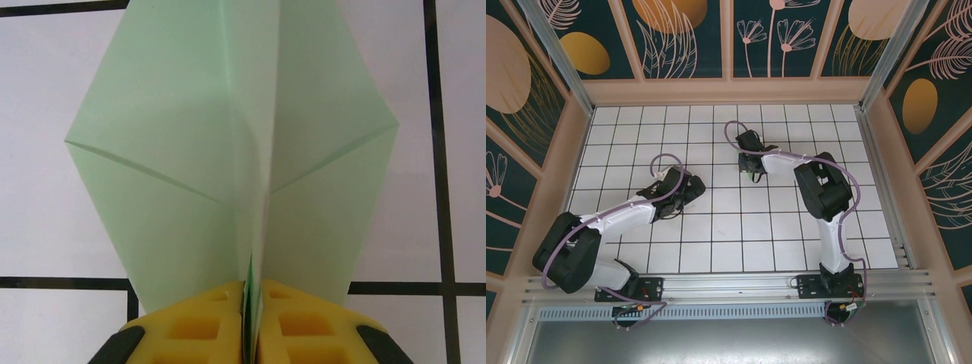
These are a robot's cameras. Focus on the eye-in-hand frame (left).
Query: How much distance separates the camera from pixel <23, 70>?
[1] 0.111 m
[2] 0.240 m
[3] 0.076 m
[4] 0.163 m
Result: [1]
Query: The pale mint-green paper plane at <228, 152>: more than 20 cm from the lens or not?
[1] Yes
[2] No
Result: [2]
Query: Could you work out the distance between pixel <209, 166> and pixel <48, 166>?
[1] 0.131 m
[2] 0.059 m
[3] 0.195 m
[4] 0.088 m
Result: [2]
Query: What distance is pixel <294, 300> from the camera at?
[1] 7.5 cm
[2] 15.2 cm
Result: [1]
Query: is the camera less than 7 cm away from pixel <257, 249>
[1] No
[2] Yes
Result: [1]
